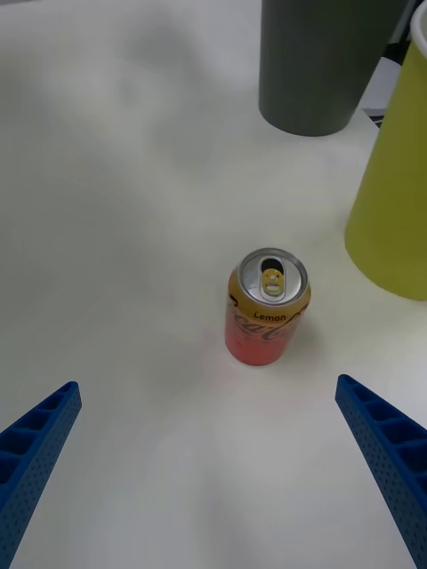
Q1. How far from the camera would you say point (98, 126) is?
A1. 22.3 inches from the camera.

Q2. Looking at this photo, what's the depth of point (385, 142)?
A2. Close to 12.7 inches.

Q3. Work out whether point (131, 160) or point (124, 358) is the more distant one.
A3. It would be point (131, 160).

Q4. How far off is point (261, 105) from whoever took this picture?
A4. Roughly 23.2 inches.

